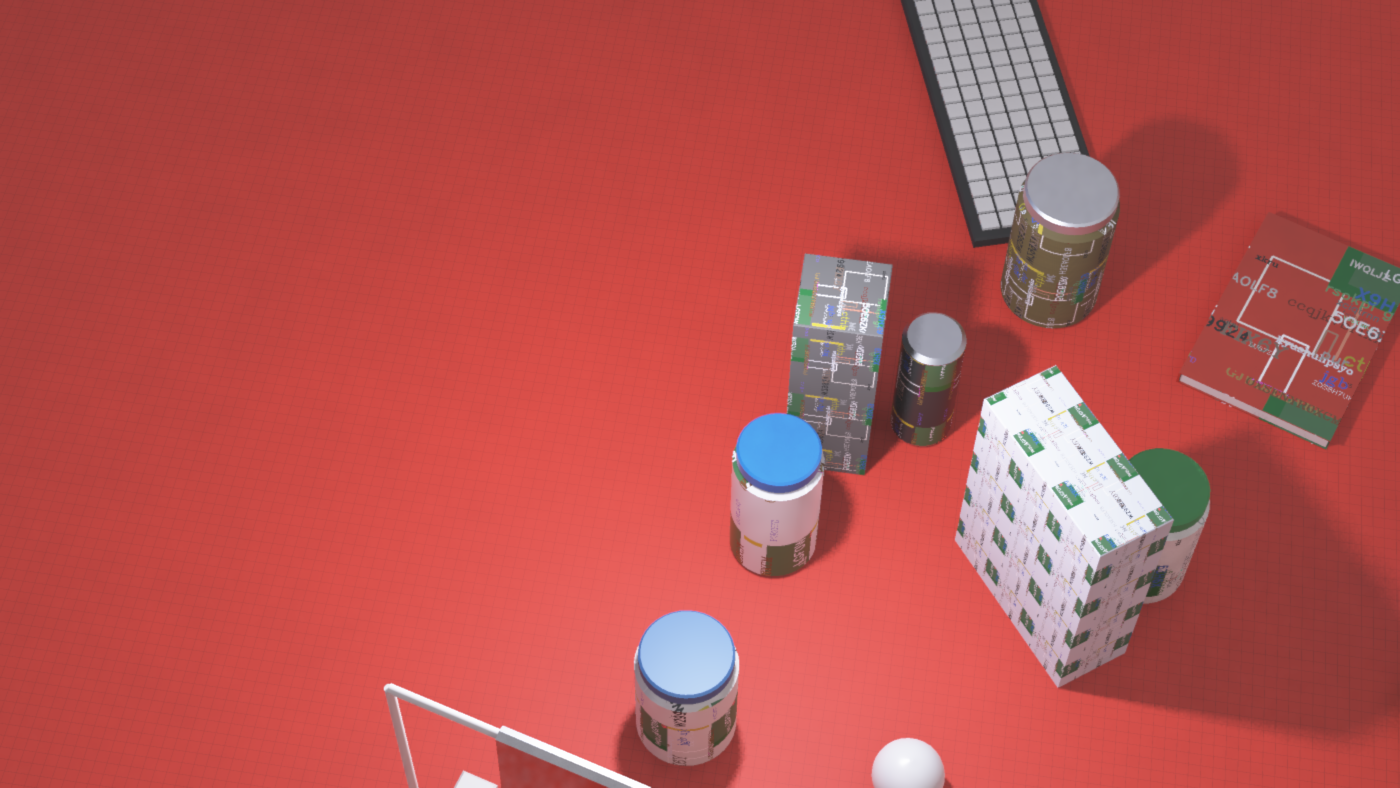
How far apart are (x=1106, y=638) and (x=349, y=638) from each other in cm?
61.3

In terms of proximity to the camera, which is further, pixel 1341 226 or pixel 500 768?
pixel 1341 226

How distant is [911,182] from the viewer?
6.957 feet

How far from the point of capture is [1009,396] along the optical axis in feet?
5.672

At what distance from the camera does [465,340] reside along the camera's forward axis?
79.49 inches

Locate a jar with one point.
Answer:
[775,494]

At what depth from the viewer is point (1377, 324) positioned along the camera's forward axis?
2.019 meters

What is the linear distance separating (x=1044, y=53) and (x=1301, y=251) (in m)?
0.318

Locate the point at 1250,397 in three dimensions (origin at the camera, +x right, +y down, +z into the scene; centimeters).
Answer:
(47.9, 0.3, 197.5)

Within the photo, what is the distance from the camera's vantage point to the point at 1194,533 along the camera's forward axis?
1.792 metres

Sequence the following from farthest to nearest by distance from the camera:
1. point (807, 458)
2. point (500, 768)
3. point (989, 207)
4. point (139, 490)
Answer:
1. point (989, 207)
2. point (139, 490)
3. point (807, 458)
4. point (500, 768)

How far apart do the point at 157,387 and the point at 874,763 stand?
2.346 feet

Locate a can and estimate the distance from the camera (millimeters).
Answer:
[927,378], 1869 millimeters

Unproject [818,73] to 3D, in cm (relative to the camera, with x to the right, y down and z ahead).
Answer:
(11.5, -31.0, 219.3)

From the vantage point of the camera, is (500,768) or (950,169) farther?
(950,169)

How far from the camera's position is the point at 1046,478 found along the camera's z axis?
1689 mm

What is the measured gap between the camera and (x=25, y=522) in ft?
6.280

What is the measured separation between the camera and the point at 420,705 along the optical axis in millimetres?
1470

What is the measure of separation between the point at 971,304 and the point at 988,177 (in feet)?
0.444
